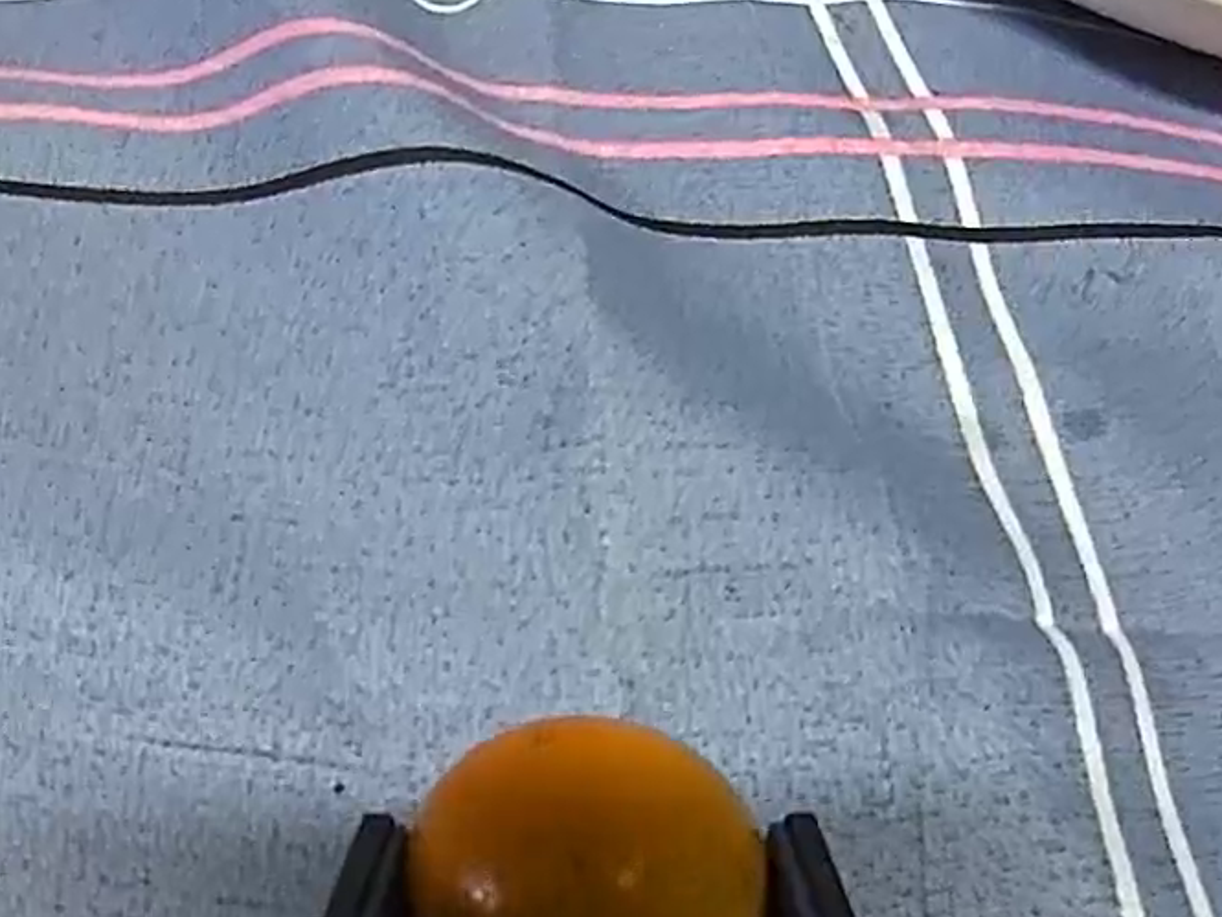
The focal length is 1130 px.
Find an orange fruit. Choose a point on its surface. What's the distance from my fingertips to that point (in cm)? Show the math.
Where the fingertips would meet: pixel (579, 847), depth ≈ 13.1 cm
Orange fruit: pixel (588, 883), depth ≈ 10.2 cm
Ahead = object depth - fingertip depth = 10.2 - 13.1 = -2.9 cm
Right of the fingertips ≈ 0.1 cm
Down from the fingertips ≈ -0.4 cm
Distance = √(ahead² + right² + down²) = √((-2.9)² + 0.1² + (-0.4)²) = 2.9 cm
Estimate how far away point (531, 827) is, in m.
0.105
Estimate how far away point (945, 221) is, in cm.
19.4
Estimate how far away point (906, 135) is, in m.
0.204
